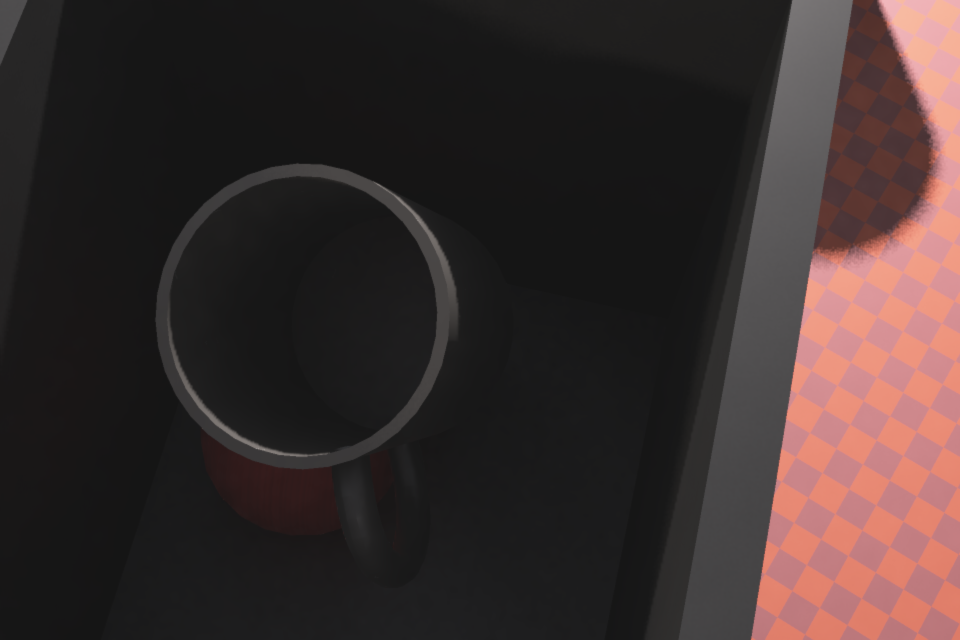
The nearer to the camera, of the surface at (212,111) and the surface at (771,292), is the surface at (771,292).
The depth of the surface at (451,504) is 48.9 centimeters.
In the depth comparison of the surface at (125,324) and the surface at (824,214), the closer one is the surface at (125,324).
Seen from the camera, the surface at (591,343) lies at a depth of 51.2 centimeters.
